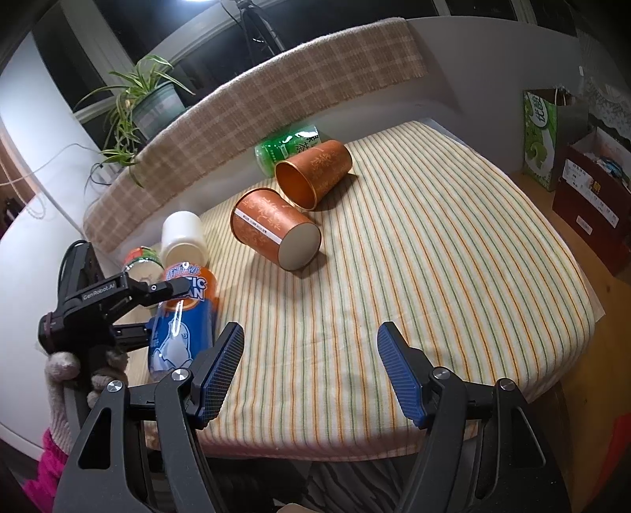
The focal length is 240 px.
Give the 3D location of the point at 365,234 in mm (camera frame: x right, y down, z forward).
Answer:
(54, -27, 235)

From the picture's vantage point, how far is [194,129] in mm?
361

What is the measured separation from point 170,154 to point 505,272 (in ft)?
1.779

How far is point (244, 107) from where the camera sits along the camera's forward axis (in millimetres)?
348

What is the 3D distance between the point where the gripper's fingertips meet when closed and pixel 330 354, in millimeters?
59

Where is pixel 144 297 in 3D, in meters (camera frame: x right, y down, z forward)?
(-0.146, 0.031, 0.177)

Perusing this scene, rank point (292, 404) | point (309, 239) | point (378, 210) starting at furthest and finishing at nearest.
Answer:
point (378, 210) → point (309, 239) → point (292, 404)

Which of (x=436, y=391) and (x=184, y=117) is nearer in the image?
(x=436, y=391)

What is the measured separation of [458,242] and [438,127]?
24.1 cm

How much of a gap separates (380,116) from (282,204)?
0.988 feet

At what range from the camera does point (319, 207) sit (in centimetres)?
29.5

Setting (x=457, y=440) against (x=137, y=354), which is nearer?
(x=457, y=440)

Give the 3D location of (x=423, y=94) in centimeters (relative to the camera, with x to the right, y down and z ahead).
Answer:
(21.4, -31.9, 34.2)

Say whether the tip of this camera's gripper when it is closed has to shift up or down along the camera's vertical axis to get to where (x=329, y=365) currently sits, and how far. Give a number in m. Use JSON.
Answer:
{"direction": "down", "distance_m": 0.040}

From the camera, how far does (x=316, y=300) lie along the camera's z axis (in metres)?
0.212

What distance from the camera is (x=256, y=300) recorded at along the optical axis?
0.801ft

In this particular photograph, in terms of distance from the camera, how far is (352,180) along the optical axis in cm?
30.2

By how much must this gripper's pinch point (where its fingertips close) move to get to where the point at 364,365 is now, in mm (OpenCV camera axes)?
(37, 36, 29)

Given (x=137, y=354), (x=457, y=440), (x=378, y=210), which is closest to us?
(x=457, y=440)

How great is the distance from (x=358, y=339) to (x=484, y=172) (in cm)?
22.9

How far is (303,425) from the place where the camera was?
146 mm

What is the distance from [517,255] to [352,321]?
0.497 feet

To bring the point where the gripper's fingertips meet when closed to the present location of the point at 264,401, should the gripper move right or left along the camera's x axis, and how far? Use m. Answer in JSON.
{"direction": "left", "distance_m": 0.039}

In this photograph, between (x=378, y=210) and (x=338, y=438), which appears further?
(x=378, y=210)

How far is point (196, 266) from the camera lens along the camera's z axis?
0.236 m

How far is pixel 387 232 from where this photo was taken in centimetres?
22.3

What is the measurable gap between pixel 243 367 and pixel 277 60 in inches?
17.18
